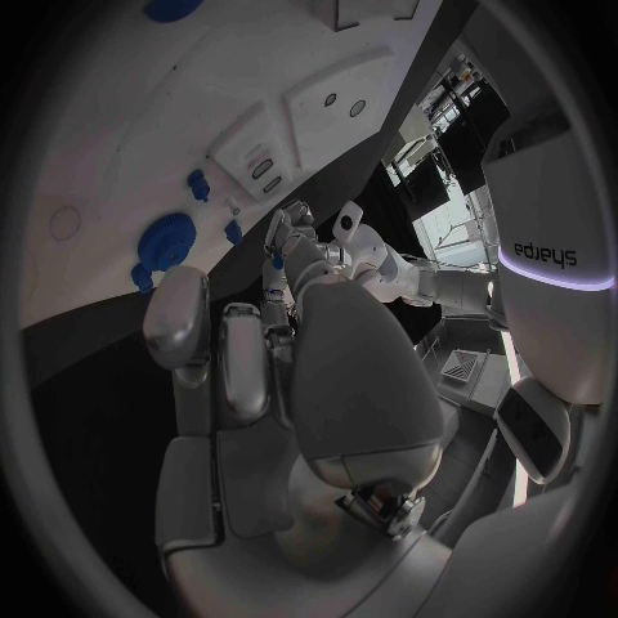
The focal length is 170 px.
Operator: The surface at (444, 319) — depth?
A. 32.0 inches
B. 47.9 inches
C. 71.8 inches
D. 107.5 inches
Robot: D. 107.5 inches
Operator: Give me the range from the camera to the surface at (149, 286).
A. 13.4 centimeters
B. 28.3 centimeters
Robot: A. 13.4 centimeters
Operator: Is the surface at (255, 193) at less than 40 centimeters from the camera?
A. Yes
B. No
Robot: A. Yes
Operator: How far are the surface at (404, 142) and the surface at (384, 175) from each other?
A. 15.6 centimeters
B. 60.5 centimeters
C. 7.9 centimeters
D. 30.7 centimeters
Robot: D. 30.7 centimeters
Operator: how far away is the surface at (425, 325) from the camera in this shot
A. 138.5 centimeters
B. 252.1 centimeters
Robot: A. 138.5 centimeters
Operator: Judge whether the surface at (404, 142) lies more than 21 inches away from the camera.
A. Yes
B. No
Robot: A. Yes
